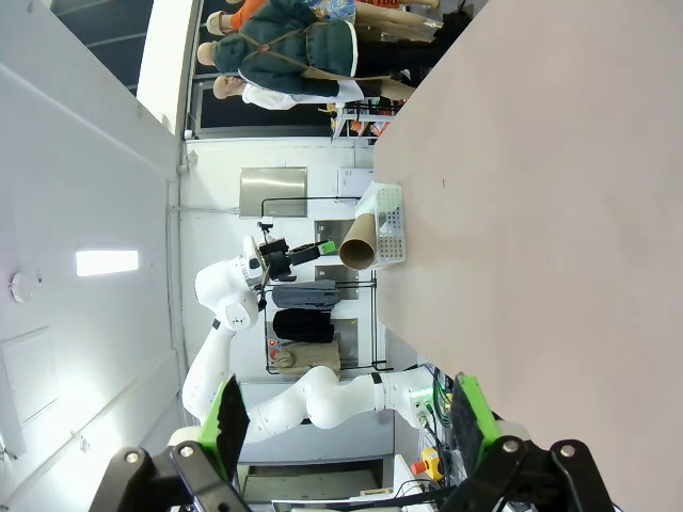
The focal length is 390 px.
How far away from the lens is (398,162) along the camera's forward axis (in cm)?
96.8

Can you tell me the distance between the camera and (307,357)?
4.24 m

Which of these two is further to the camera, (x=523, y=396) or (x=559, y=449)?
(x=523, y=396)

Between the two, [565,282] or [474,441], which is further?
[565,282]

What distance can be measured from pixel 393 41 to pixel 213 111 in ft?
9.06

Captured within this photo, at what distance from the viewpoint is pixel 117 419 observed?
249.3cm

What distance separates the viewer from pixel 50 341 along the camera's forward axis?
5.898 ft

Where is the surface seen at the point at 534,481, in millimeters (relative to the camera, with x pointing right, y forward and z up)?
(50, 83, -56)

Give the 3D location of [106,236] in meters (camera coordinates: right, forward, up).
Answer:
(-1.824, 2.575, 0.270)

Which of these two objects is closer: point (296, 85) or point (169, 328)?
point (296, 85)

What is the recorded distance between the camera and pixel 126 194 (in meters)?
2.89

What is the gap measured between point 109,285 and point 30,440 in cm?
144.4

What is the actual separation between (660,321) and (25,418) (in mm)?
2419

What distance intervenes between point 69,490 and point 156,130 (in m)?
3.23

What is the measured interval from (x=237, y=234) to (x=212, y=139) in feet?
3.83

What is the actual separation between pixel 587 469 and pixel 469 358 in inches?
21.78

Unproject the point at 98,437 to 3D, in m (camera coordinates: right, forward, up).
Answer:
(-1.733, 2.168, -1.176)

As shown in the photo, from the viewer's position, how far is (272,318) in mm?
4345

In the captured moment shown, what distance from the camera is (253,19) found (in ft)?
5.79

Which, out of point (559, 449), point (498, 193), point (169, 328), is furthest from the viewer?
point (169, 328)

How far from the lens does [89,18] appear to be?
3004 mm

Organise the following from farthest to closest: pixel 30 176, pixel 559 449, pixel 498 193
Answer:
1. pixel 30 176
2. pixel 498 193
3. pixel 559 449

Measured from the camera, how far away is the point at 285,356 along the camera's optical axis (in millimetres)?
4233
